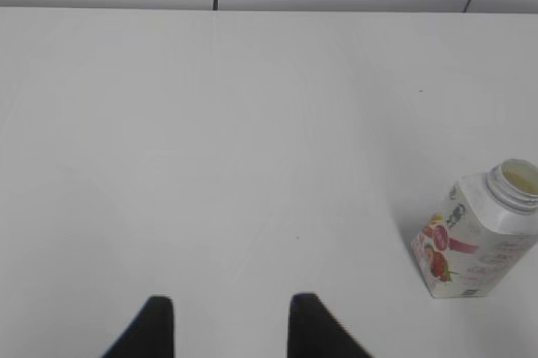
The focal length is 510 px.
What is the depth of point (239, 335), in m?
0.377
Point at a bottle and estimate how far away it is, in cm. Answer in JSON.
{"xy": [493, 218], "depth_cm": 35.2}
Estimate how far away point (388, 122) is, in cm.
56.0
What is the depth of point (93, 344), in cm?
36.5
